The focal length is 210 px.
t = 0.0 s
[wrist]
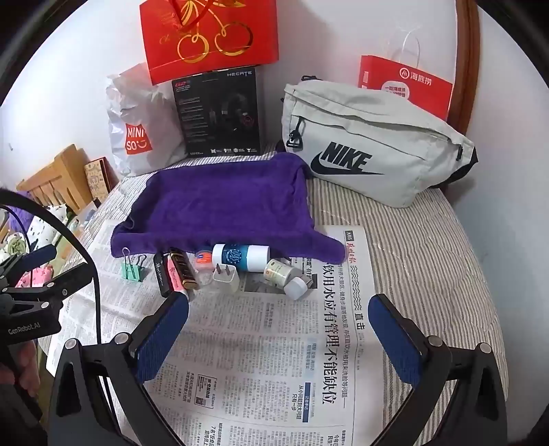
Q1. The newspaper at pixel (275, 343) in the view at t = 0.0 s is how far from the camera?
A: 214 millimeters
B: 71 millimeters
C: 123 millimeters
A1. A

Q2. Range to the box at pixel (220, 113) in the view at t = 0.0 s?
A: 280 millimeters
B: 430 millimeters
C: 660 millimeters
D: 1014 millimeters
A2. B

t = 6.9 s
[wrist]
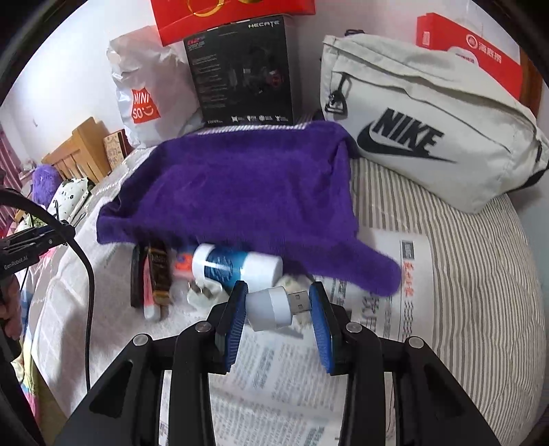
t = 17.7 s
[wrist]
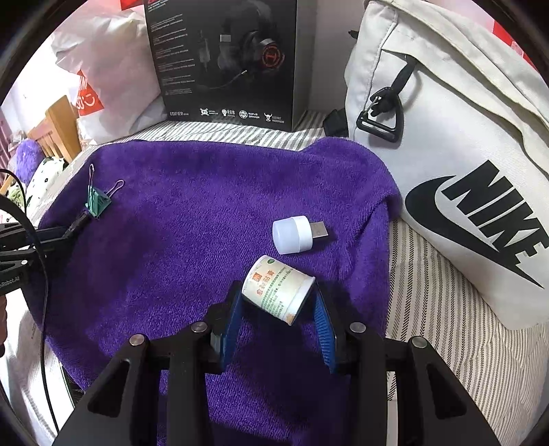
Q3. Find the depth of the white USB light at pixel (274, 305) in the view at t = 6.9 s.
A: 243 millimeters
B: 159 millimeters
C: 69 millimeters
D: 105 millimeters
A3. D

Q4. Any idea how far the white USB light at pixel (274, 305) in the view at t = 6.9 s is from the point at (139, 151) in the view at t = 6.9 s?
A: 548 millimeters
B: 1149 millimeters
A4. A

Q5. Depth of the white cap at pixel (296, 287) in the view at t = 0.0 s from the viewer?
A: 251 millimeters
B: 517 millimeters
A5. A

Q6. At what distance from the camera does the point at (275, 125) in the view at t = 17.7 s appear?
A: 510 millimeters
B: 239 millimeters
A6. B

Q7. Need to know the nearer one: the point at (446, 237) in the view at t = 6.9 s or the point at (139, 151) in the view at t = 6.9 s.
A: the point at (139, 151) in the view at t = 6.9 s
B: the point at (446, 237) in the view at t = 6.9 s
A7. B

